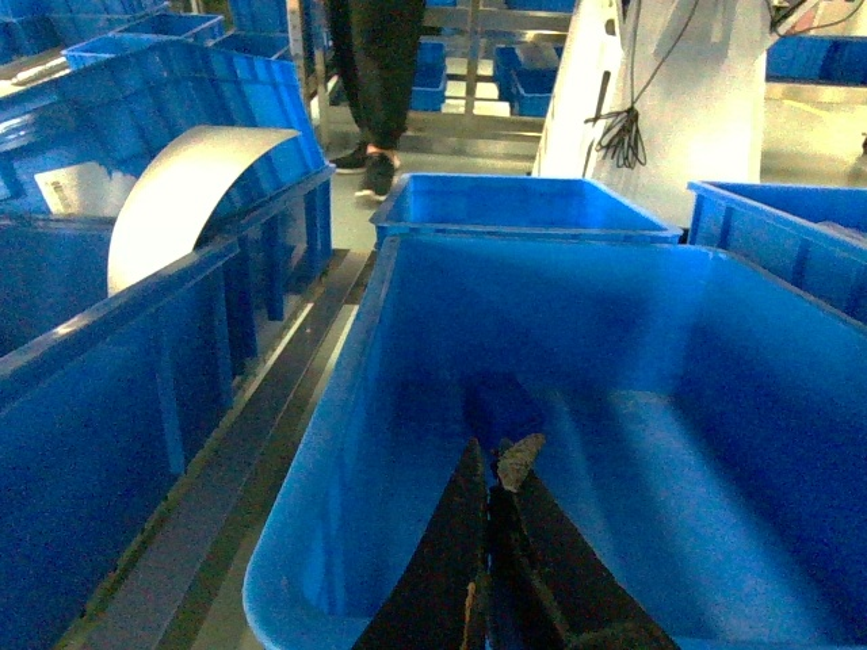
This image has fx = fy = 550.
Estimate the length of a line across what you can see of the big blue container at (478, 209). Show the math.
Real span ≈ 32.0 cm
Endpoints: (379, 209), (641, 209)
Span in pixels = 641 - 379 = 262 px
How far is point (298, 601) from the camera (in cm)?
14.1
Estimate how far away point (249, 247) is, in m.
0.56
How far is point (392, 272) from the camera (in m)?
0.41
